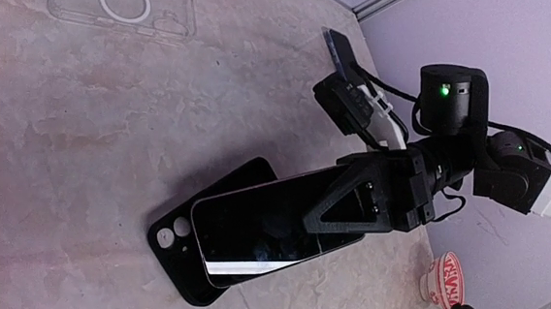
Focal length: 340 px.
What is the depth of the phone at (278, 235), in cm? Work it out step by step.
Physical size ≈ 6.9 cm
Edges: (265, 183), (286, 267)
Size in pixels = √((286 − 265)² + (267 − 183)²) = 87 px
Depth = focal length × physical size / size in pixels = 340 × 6.9 / 87 = 27.0 cm
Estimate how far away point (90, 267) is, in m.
0.191
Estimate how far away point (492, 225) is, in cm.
64.4
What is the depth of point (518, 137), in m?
0.307
